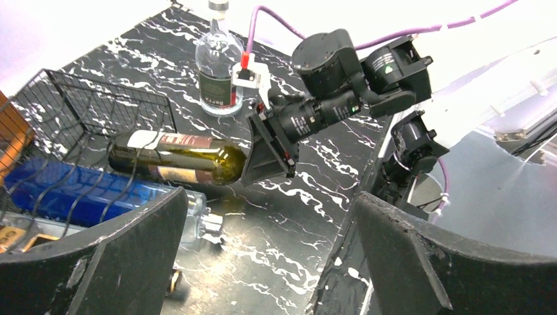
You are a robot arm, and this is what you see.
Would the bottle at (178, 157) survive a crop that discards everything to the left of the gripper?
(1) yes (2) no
(2) no
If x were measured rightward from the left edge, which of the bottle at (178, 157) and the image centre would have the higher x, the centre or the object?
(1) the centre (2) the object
(1) the centre
